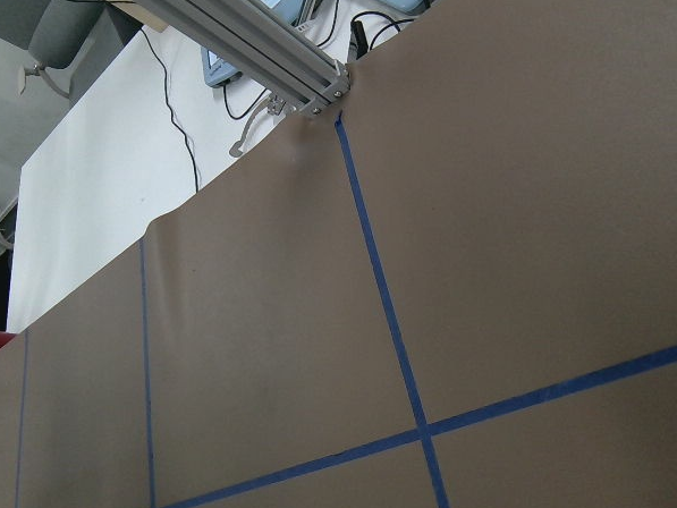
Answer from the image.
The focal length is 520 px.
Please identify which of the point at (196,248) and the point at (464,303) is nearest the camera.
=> the point at (464,303)
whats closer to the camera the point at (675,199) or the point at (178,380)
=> the point at (675,199)
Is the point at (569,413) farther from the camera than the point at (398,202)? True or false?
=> false
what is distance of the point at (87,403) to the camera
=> about 80.2 centimeters
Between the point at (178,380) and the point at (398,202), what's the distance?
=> about 37.4 centimeters
